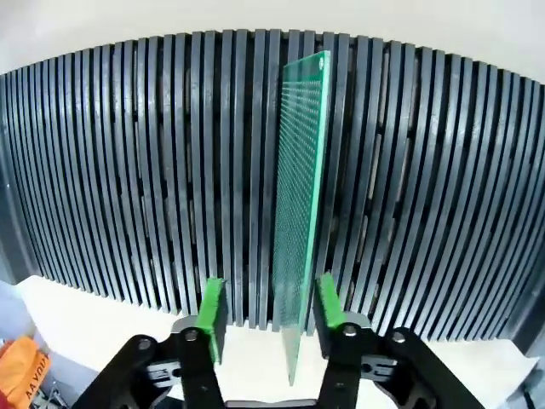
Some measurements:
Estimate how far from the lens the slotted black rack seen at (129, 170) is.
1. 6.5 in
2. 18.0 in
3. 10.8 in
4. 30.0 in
1.
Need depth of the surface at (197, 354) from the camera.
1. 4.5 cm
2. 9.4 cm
2.
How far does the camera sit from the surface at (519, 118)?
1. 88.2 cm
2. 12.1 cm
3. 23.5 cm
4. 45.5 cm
2.
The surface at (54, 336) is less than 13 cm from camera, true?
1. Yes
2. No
2.
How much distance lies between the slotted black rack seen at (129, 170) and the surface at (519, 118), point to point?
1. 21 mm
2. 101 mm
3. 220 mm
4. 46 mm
3.
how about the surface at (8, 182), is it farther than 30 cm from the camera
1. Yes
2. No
2.
